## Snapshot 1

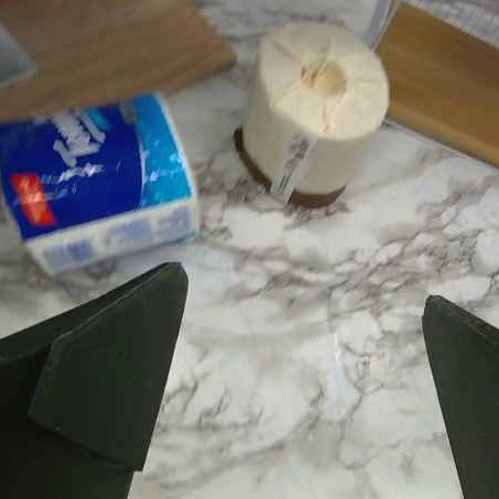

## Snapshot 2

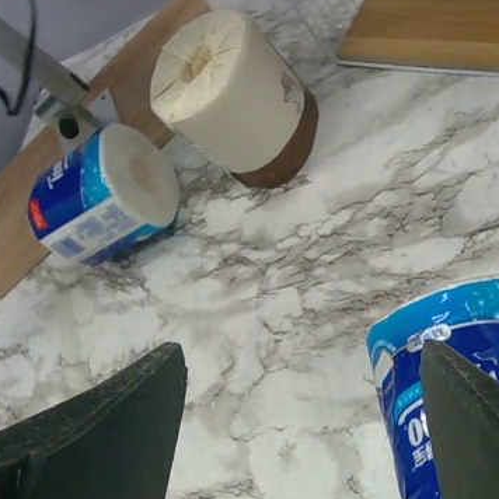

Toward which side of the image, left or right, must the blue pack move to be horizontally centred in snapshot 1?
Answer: right
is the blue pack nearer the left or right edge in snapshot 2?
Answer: right
